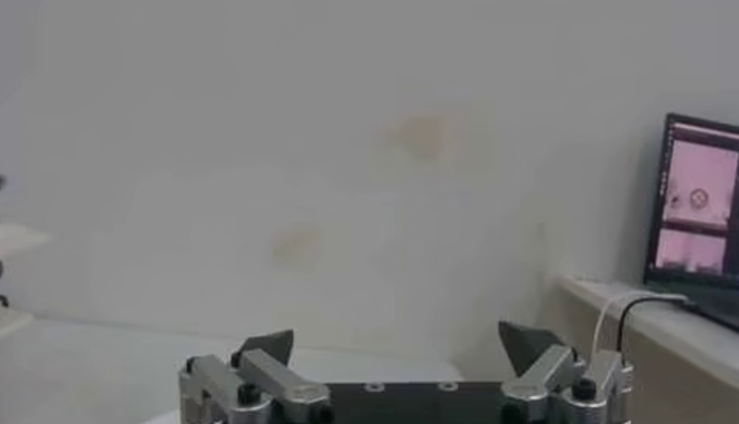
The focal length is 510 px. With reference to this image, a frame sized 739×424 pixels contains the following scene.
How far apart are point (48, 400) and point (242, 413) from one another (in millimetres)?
471

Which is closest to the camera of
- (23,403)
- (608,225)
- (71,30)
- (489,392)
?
(489,392)

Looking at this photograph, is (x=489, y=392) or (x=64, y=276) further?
(x=64, y=276)

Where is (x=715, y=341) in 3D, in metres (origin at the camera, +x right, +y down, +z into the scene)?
(0.350, 0.131, 0.507)

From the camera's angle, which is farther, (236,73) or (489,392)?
(236,73)

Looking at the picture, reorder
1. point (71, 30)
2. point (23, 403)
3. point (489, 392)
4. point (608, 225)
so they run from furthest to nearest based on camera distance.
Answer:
point (608, 225)
point (71, 30)
point (23, 403)
point (489, 392)

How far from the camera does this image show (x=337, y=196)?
71.0 cm

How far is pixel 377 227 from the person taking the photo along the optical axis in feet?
2.369

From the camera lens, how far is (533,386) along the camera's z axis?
15.7 centimetres

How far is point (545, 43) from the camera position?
714 millimetres

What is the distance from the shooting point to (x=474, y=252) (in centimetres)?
74.4

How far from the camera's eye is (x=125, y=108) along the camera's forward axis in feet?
2.200

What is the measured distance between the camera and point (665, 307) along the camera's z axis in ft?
2.027

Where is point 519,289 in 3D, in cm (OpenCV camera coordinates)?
(22.4, 11.5, 76.0)

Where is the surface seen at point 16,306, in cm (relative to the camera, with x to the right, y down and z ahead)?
(-46.7, 12.4, 67.7)

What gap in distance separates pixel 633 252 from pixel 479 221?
0.253m

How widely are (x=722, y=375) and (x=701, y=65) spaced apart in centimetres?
50.7

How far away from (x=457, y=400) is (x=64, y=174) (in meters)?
0.674

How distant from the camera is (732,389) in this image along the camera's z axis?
44.5cm

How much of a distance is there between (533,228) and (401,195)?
20.4 cm

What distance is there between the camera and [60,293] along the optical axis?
2.241 ft

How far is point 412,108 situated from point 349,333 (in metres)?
0.332

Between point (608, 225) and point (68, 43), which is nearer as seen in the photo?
point (68, 43)
